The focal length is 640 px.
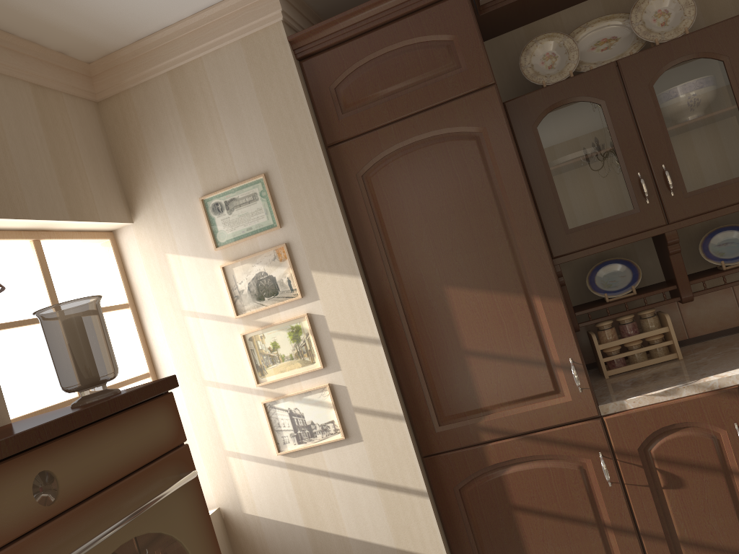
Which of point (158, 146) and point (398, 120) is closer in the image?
point (398, 120)

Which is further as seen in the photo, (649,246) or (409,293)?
(649,246)

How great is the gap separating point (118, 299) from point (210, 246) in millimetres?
417

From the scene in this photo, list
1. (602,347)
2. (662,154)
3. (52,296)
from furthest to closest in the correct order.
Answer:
1. (602,347)
2. (662,154)
3. (52,296)

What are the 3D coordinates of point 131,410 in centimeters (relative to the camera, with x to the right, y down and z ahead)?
(-50, 28, 135)

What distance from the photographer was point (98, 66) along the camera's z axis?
2.35 meters

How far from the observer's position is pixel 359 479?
2212 mm

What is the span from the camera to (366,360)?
2.18 meters

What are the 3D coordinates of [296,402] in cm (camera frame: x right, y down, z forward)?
(-26, 44, 225)

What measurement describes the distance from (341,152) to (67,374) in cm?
119

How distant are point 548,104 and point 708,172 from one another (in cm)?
59

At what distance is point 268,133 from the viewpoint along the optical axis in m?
2.22

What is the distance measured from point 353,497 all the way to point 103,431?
1173 millimetres

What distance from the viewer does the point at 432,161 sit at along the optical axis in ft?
6.96

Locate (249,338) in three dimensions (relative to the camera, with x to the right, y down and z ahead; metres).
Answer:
(-0.43, 0.22, 2.29)

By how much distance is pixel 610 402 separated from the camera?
204 centimetres

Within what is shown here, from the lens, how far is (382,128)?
2155 millimetres

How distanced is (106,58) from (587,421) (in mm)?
2091

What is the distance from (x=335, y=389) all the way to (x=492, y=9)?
1.47 meters

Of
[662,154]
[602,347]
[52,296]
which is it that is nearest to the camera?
[52,296]

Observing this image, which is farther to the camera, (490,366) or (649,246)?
(649,246)

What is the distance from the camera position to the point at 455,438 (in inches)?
84.7

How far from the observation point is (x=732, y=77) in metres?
2.14
